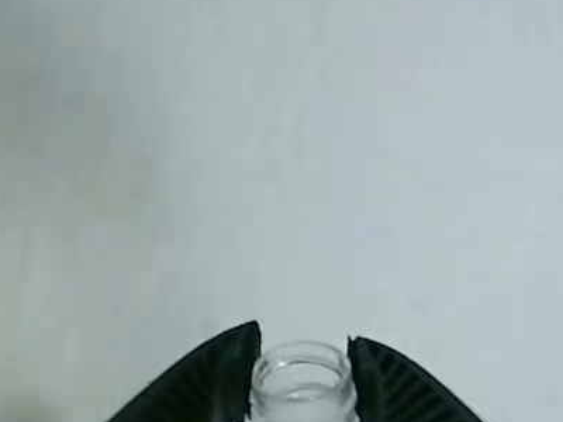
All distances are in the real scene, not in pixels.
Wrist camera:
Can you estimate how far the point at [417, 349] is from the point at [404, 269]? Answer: 3.3 cm.
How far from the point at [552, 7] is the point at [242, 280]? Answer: 17.6 cm.
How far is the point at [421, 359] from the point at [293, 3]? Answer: 14.8 cm.
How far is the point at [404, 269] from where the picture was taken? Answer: 25.0 cm.
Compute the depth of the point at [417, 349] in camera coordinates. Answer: 25.0 cm.
